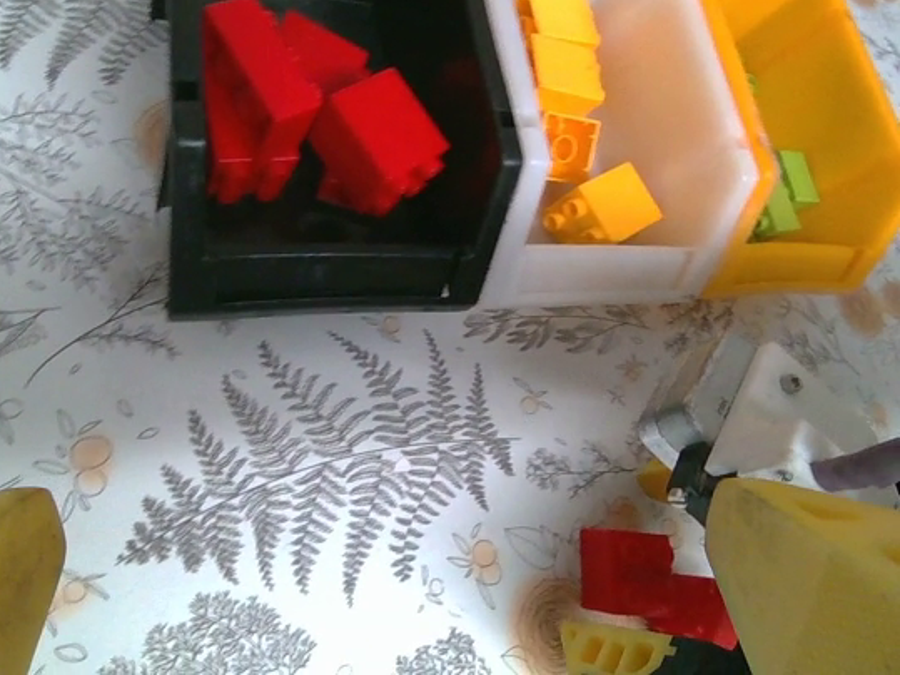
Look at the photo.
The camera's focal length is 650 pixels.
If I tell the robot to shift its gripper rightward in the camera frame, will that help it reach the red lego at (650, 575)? yes
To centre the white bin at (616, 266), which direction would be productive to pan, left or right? right
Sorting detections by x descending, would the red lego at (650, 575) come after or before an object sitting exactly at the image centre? before
